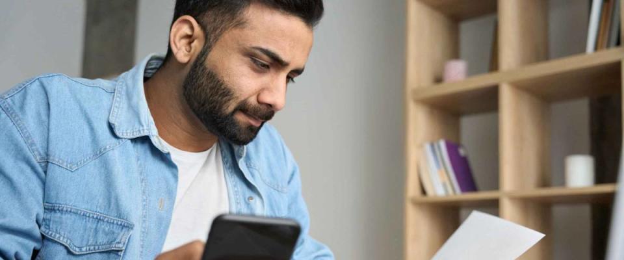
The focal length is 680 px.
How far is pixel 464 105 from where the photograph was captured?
248cm

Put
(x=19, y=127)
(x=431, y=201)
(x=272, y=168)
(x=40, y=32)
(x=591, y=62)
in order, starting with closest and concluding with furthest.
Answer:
1. (x=19, y=127)
2. (x=272, y=168)
3. (x=591, y=62)
4. (x=431, y=201)
5. (x=40, y=32)

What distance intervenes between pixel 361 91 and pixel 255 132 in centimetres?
155

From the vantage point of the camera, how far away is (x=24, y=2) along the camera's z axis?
14.3 ft

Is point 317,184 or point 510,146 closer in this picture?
point 510,146

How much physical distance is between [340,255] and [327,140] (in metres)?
0.52

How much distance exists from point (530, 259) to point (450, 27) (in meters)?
0.95

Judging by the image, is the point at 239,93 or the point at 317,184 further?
the point at 317,184

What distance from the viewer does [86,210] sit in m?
1.30

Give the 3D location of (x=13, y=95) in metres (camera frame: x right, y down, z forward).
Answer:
(-0.56, -0.06, 1.27)

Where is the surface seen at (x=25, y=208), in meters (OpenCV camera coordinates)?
(-0.51, 0.14, 1.21)

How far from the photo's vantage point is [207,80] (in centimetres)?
146

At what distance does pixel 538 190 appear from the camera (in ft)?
6.68

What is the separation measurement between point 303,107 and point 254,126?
173cm

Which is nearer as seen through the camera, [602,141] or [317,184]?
[602,141]

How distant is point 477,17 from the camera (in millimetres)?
2652

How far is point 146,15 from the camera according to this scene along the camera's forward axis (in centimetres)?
402

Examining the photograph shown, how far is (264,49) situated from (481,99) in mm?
1198

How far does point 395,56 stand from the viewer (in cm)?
289

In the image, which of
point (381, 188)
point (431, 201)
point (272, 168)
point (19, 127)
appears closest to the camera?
point (19, 127)

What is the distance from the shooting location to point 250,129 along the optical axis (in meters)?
1.46

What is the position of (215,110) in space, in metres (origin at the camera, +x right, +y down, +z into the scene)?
(-0.20, -0.04, 1.44)

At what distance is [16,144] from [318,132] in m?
1.98
